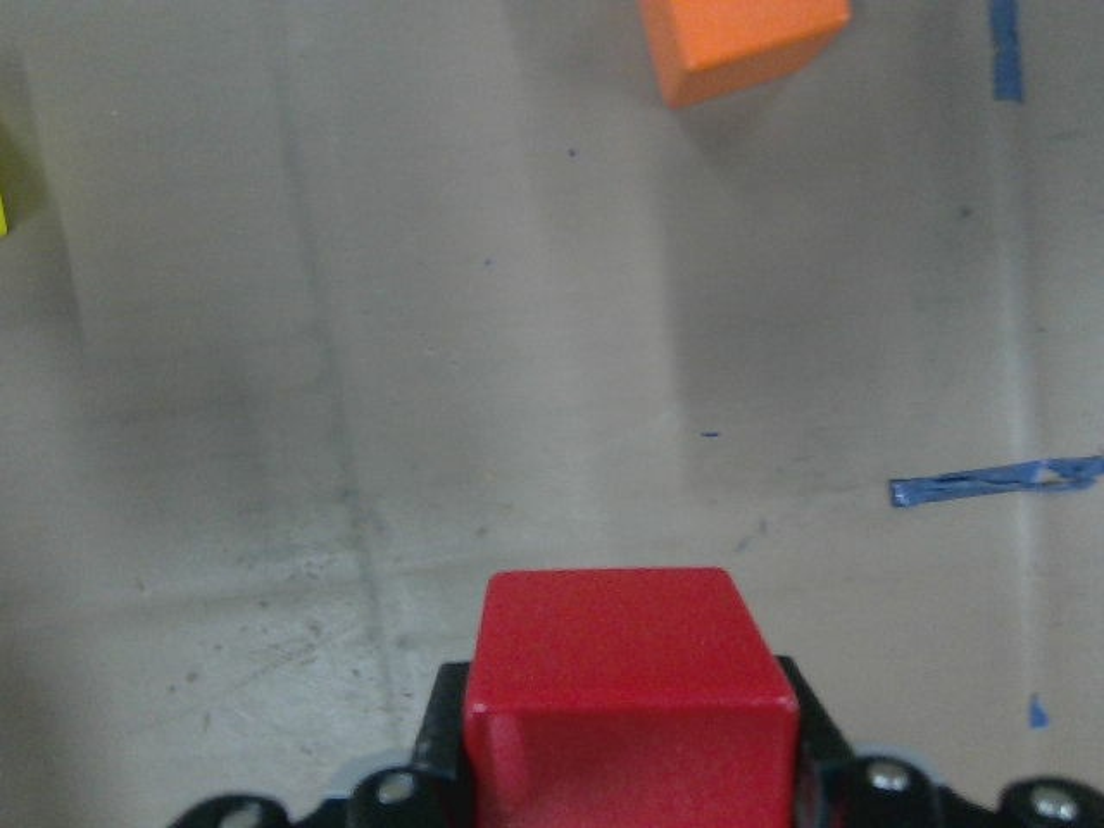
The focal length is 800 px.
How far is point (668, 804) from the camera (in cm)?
12.2
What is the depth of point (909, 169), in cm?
28.1
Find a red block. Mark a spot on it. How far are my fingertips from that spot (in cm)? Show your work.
Where the fingertips would meet: pixel (614, 702), depth ≈ 16.0 cm
Red block: pixel (630, 702), depth ≈ 11.9 cm
Forward = object depth - fingertip depth = 11.9 - 16.0 = -4.1 cm
Right of the fingertips ≈ -0.1 cm
Down from the fingertips ≈ -1.5 cm
Straight-line distance = √(forward² + right² + down²) = √((-4.1)² + (-0.1)² + (-1.5)²) = 4.4 cm
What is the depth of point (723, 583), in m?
0.158
